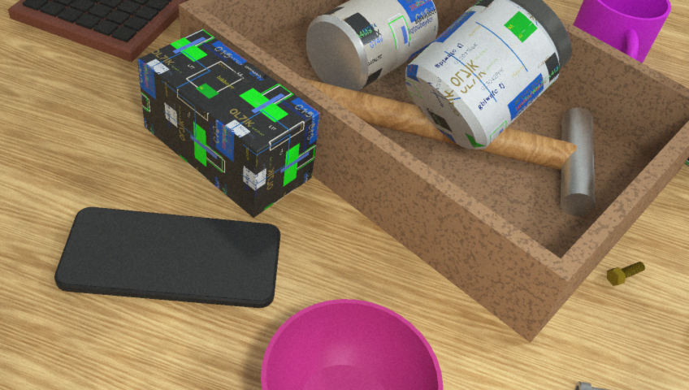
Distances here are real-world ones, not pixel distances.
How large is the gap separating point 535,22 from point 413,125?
5.31 inches

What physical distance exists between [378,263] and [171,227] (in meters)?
0.155

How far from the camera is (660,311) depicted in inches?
21.32

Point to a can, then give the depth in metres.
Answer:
(369, 39), 0.613 metres

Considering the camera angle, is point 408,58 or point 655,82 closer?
point 655,82

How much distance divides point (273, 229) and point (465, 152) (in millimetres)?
194

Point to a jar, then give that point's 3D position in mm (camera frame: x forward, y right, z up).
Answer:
(488,68), at (530, 106, 93)

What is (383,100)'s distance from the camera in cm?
62.2

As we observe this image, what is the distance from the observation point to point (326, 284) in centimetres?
52.0

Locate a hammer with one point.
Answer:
(507, 145)

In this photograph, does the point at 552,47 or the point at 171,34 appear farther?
the point at 171,34

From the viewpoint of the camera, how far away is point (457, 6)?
2.353ft

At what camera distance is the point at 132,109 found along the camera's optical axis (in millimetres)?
617

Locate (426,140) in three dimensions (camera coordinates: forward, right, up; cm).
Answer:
(63.3, 7.3, 4.8)

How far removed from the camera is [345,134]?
1.748 ft

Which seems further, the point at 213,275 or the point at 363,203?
the point at 363,203

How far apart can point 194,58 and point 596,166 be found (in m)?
0.358

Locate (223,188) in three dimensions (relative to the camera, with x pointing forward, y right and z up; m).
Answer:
(0.562, -0.095, 0.005)

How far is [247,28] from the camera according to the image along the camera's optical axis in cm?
66.6

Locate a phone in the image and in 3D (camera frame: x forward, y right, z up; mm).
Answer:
[170, 257], at (508, -123, -44)

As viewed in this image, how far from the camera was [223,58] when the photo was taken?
1.847 ft
